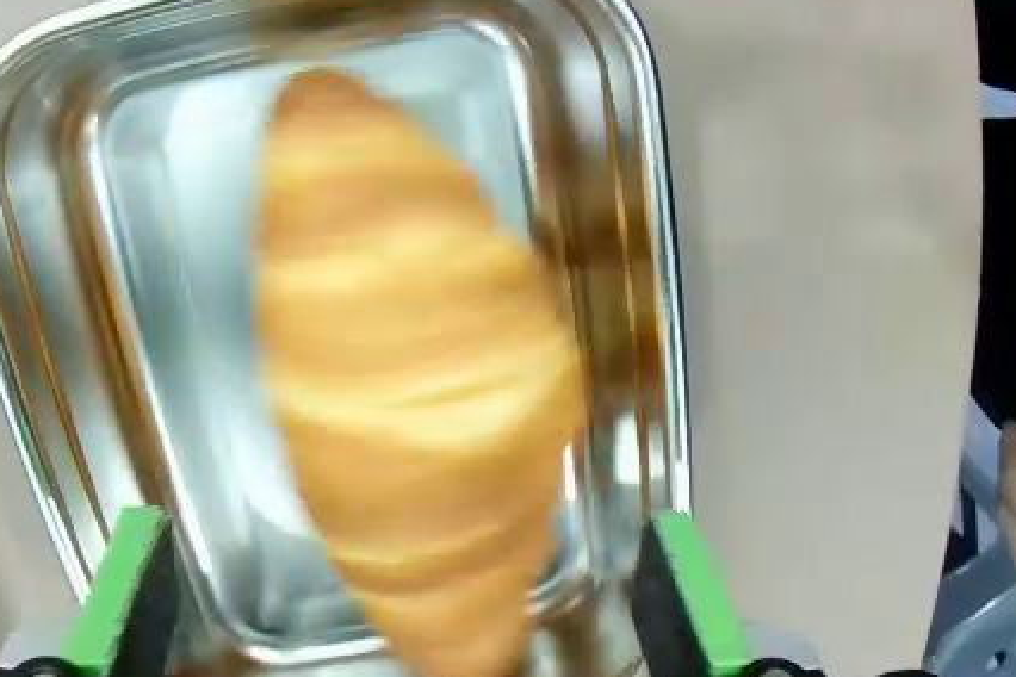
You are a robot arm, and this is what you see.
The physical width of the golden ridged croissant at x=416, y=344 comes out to 2.5 in.
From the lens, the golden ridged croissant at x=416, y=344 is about 6.4 in away.
